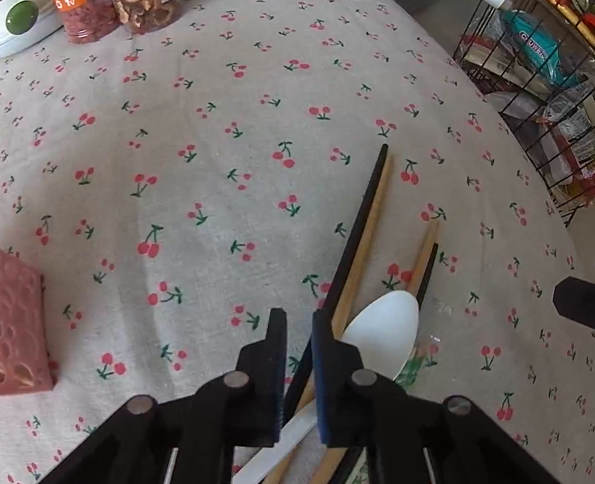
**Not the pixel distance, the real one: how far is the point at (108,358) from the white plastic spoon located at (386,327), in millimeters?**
131 mm

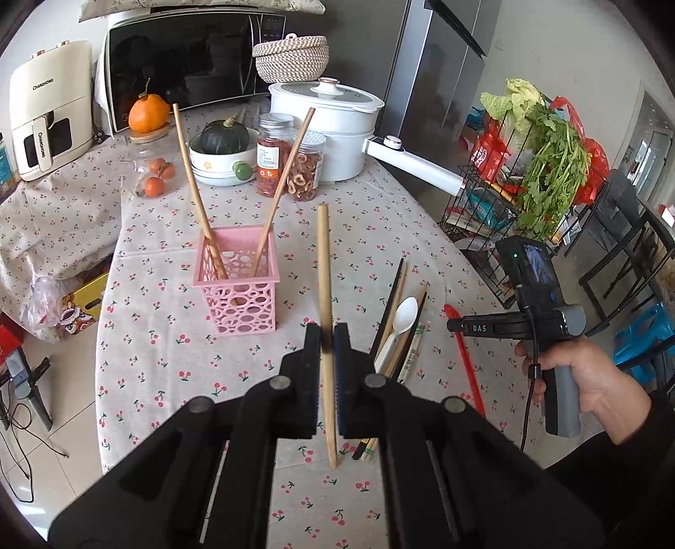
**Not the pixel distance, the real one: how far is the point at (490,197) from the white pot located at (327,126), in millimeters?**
377 mm

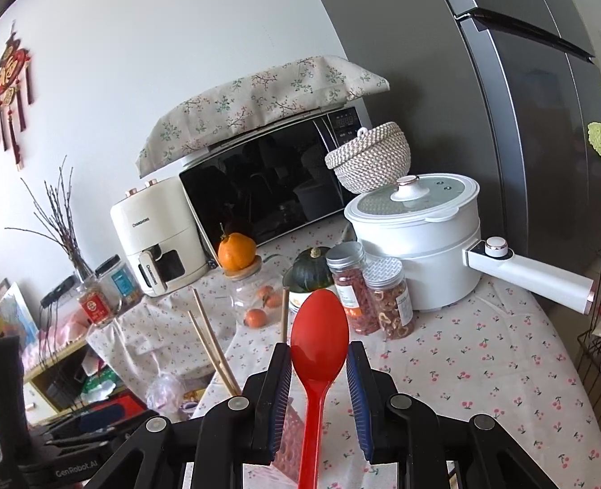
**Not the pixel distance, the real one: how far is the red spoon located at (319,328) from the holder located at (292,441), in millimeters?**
209 mm

